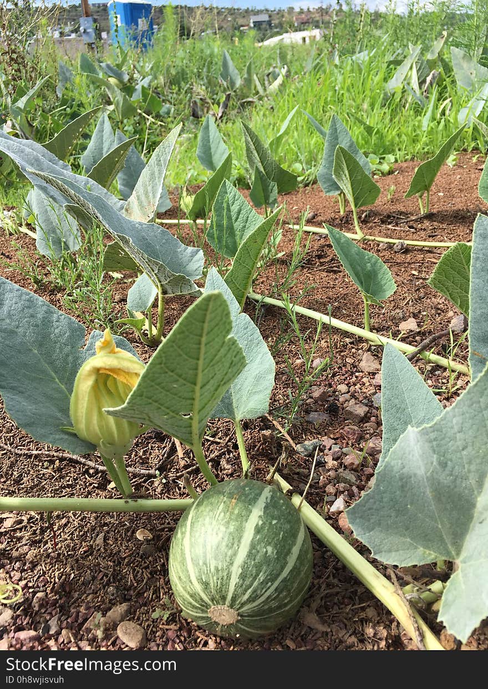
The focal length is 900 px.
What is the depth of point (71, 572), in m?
0.57
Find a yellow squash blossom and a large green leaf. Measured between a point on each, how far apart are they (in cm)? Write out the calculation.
Yellow squash blossom: pixel (105, 394), depth ≈ 51.7 cm
Large green leaf: pixel (139, 241), depth ≈ 63.6 cm
Offset across the image ≈ 10.2 cm
Depth offset = 63.6 − 51.7 = 11.9 cm
Total distance = √(offset across the image² + depth offset²) = √(10.2² + 11.9²) = 15.7 cm
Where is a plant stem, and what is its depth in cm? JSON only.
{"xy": [363, 333], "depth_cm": 76.8}
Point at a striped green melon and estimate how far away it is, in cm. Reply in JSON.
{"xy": [240, 559], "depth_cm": 49.9}
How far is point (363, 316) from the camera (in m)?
0.83
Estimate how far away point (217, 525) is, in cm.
51.0
